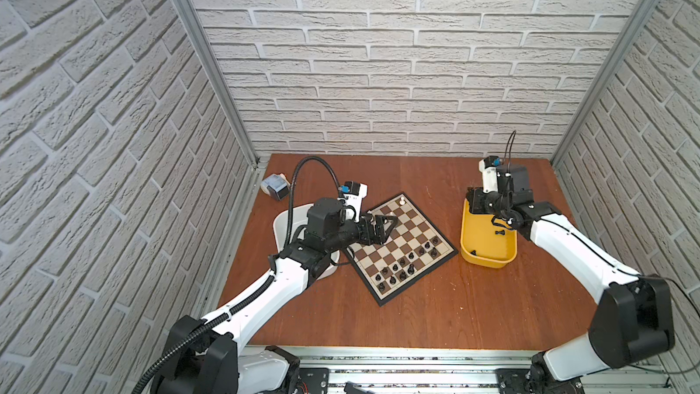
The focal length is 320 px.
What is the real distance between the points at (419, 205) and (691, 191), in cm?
70.0
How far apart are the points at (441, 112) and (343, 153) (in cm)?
41.7
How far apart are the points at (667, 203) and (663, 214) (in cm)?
3.1
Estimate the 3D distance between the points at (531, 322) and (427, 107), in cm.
74.3
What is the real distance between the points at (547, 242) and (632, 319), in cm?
17.6
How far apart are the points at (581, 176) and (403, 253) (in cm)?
71.0
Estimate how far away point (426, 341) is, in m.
0.826
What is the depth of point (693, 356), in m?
0.708
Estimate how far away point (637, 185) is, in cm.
86.9
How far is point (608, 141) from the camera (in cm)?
99.1
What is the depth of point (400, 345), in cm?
82.0
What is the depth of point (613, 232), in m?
0.965
